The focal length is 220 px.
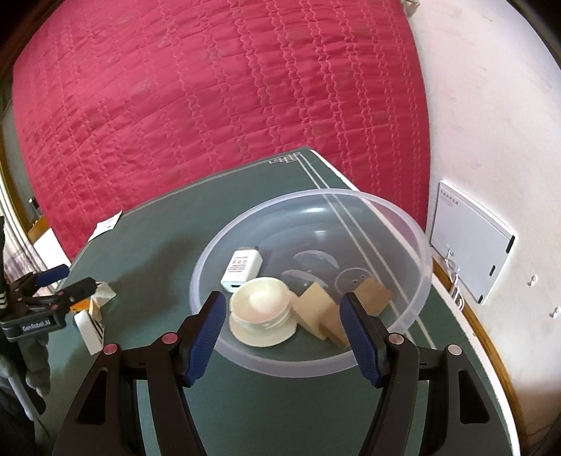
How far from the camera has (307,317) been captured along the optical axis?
154 mm

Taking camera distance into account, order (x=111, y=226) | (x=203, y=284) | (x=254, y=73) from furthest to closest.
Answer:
(x=111, y=226) > (x=254, y=73) > (x=203, y=284)

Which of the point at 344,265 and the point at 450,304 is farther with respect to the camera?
the point at 344,265

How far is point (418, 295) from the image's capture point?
0.12m

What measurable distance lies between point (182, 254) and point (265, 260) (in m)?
0.14

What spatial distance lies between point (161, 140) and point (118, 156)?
175 millimetres

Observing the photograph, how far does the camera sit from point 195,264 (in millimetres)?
278

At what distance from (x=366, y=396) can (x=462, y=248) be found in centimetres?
82.1

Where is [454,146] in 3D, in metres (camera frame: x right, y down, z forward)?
(0.607, -0.294, 0.543)

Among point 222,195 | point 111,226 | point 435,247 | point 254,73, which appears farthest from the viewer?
point 435,247

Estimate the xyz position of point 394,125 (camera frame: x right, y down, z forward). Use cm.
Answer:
(38.5, -35.2, 60.7)

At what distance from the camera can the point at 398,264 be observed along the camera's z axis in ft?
0.62

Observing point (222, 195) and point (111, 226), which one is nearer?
point (222, 195)

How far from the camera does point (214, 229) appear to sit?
0.34 m

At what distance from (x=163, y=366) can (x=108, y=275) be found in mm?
394

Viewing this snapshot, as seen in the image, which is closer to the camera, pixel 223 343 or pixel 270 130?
pixel 223 343

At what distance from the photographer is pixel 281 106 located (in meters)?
0.56

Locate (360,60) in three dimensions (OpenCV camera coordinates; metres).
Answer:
(0.244, -0.521, 0.491)

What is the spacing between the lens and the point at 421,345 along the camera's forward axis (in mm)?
121

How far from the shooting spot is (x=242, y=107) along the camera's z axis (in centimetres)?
55.0

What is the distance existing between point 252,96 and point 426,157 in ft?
2.20

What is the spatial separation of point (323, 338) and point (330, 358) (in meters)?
0.04

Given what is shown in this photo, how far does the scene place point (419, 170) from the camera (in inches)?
27.76
